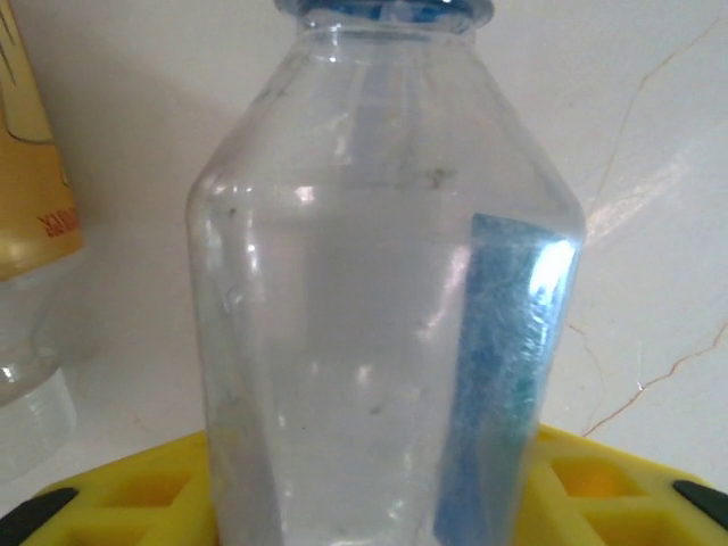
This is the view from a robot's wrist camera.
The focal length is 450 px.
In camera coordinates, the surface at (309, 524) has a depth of 62 mm.
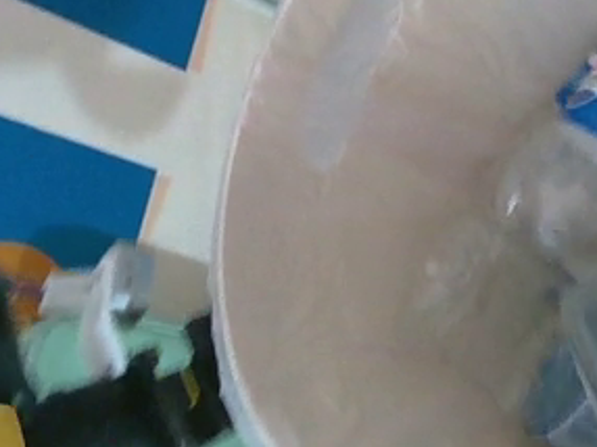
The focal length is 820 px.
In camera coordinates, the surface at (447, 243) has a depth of 405 mm.
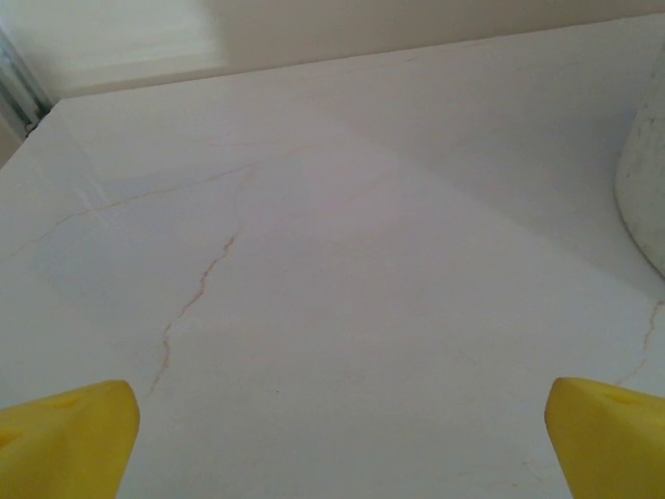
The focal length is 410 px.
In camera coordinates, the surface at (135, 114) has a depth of 364 mm.
